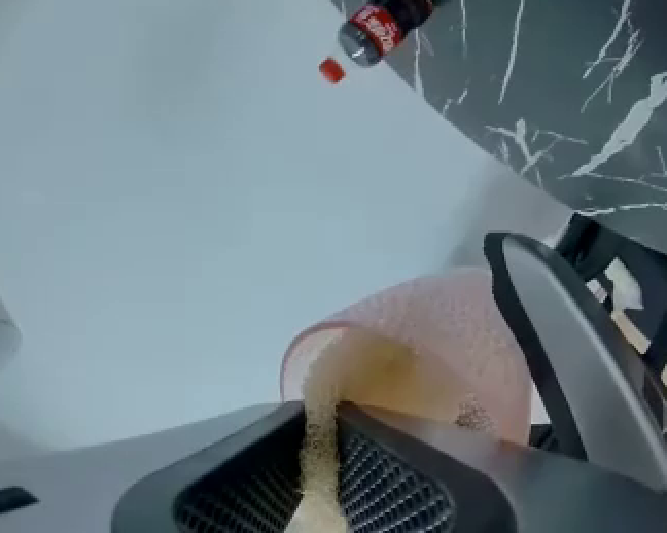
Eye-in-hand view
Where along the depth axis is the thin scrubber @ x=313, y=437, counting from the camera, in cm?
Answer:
10.0
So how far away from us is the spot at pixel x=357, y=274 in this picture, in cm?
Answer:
97.7
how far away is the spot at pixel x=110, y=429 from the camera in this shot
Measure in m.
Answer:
1.009
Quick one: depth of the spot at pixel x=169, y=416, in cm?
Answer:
104.2
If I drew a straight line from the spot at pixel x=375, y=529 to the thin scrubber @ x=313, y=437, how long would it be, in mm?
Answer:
36
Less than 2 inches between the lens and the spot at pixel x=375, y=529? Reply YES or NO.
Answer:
NO
